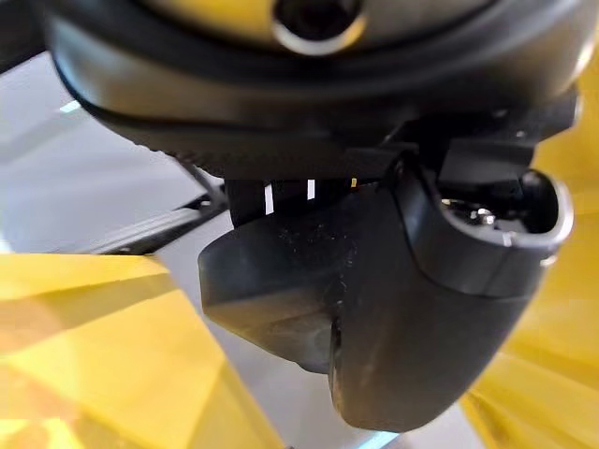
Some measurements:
additional distance the surface at 244,168 beyond the surface at 202,32: 37 mm
the surface at 357,408 depth from viewpoint: 89 mm
distance from camera to the surface at 340,342: 88 mm
depth reading for the surface at 370,229: 68 mm
the surface at 202,32 distance from the surface at 253,66: 8 mm
